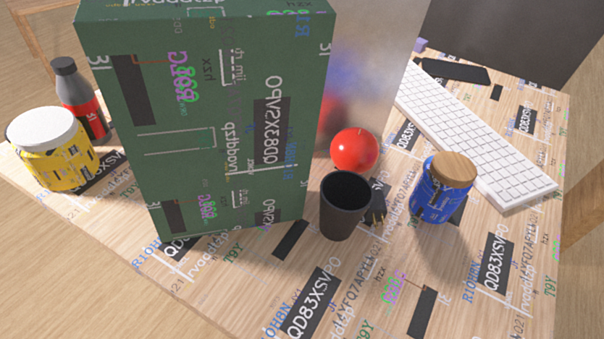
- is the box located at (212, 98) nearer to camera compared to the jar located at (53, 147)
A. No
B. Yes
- B
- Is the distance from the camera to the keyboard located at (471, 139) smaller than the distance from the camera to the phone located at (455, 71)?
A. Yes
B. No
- A
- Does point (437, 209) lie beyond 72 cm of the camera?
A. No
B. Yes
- A
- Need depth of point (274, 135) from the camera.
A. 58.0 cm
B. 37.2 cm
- B
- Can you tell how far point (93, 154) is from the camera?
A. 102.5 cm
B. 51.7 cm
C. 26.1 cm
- B
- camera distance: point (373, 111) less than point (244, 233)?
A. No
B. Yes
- A
